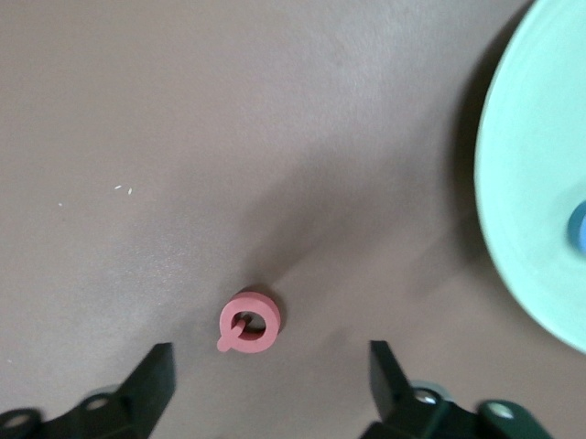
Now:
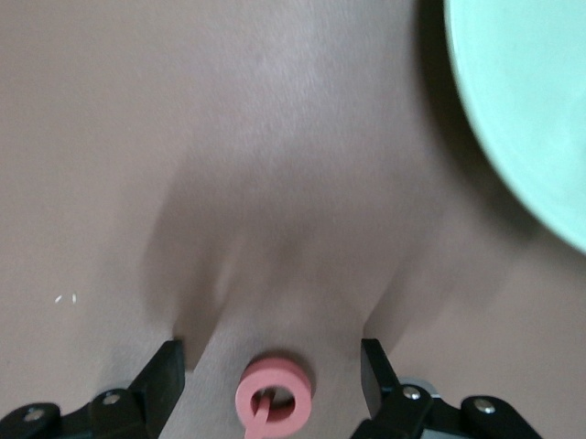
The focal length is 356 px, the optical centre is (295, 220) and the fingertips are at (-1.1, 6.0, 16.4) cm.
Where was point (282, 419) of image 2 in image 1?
[251, 339]
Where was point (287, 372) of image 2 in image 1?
[266, 307]
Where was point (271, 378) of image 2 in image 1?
[253, 306]
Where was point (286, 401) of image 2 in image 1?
[258, 328]
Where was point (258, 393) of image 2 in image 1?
[239, 314]
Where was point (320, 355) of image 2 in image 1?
[295, 303]
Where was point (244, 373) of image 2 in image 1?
[234, 296]
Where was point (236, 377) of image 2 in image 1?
[228, 297]
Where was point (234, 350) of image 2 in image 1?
[234, 276]
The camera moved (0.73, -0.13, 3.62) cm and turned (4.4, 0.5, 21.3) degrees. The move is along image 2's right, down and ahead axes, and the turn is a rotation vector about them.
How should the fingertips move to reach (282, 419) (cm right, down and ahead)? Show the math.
Match in image 1: (251, 339)
Lens distortion: small
Corrected for the turn = (251, 339) rotated by (-4.4, -0.5, -21.3) degrees = (299, 379)
Disparity in y = 379 - 419 = -40 px
Pixels from centre = 379 - 220 = 159 px
Depth = (focal length · move down - pixels from centre · move ahead) / disparity = (356 · (-0.13) - 159 · 3.62) / (-40) = (-46.28 - 575.58) / (-40) = -621.86 / (-40) = 15.5 cm
Right of the camera = (x - centre x) · depth / focal length = (282 - 295) · 15.5 / 356 = -0.6 cm
Down from the camera = (y - centre y) · depth / focal length = (419 - 220) · 15.5 / 356 = 8.7 cm
From the fingertips = (right, down, depth) - fingertips = (-0.6, 8.7, 15.5) - (-1.1, 6.0, 16.4) = (0.5, 2.7, -0.9) cm
Would closing now pinch that exact spot? no
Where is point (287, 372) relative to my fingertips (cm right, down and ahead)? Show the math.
Match in image 1: (266, 307)
Lens distortion: small
Corrected for the turn = (266, 307) rotated by (-4.4, -0.5, -21.3) degrees = (302, 341)
Disparity in y = 341 - 372 = -31 px
Pixels from centre = 341 - 220 = 121 px
Depth = (focal length · move down - pixels from centre · move ahead) / disparity = (356 · (-0.13) - 121 · 3.62) / (-31) = (-46.28 - 438.02) / (-31) = -484.3 / (-31) = 15.6 cm
Right of the camera = (x - centre x) · depth / focal length = (287 - 295) · 15.6 / 356 = -0.4 cm
Down from the camera = (y - centre y) · depth / focal length = (372 - 220) · 15.6 / 356 = 6.7 cm
From the fingertips = (right, down, depth) - fingertips = (-0.4, 6.7, 15.6) - (-1.1, 6.0, 16.4) = (0.7, 0.7, -0.8) cm
Would closing now pinch that exact spot? yes
